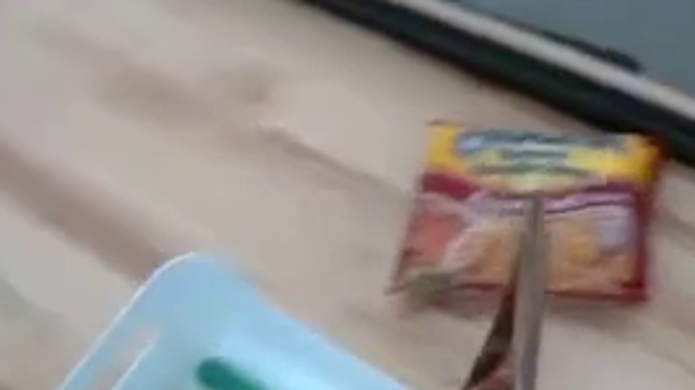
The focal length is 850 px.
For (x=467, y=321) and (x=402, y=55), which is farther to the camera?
(x=402, y=55)

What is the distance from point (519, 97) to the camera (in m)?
0.54

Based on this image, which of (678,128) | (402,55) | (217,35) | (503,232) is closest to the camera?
(503,232)

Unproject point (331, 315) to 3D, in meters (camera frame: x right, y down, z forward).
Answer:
(-0.008, 0.070, 0.489)

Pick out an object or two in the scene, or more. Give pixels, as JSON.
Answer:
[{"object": "thin gold spoon", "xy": [516, 375]}]

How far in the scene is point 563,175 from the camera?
452 millimetres

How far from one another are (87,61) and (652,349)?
17.37 inches

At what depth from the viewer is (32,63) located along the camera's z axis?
65.4 centimetres

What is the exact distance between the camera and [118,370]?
457 mm

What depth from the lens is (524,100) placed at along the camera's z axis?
53.7 cm

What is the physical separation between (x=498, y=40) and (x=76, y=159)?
0.29 meters

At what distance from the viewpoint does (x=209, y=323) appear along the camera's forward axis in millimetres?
466

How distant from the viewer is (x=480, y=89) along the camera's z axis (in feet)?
1.80

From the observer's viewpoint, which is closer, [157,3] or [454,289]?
[454,289]

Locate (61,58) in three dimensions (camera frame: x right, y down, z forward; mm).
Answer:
(-204, -96, 650)

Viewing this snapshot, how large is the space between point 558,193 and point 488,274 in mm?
57

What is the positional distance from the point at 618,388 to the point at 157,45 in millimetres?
402

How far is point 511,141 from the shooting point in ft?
1.57
